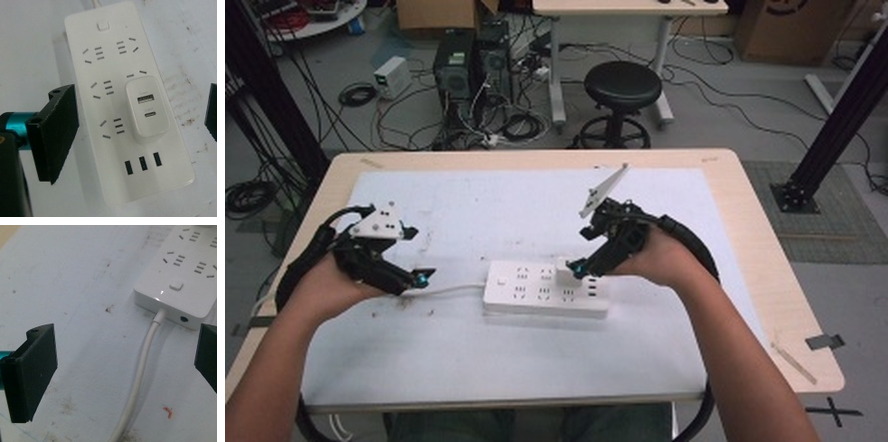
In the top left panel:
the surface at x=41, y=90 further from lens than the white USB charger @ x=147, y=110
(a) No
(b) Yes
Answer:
b
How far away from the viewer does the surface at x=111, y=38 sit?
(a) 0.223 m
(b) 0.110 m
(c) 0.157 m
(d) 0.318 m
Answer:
a
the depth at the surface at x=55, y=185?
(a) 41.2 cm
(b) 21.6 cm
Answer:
b
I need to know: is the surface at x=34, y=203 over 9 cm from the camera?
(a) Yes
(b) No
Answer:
a
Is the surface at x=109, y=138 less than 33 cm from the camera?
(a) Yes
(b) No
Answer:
a
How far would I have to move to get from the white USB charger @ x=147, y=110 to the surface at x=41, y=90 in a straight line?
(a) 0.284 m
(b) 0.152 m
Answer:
b
